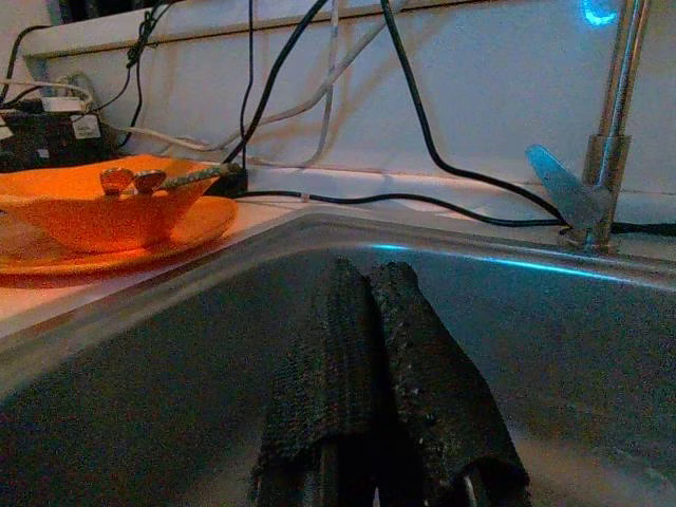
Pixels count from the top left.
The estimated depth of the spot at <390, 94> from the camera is 0.420 m.
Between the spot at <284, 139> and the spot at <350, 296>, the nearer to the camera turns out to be the spot at <350, 296>.
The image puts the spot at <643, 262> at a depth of 0.303 m.
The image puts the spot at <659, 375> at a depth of 0.286 m.
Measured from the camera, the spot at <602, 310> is 0.295 m away.
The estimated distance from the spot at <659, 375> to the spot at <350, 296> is 0.308 m.
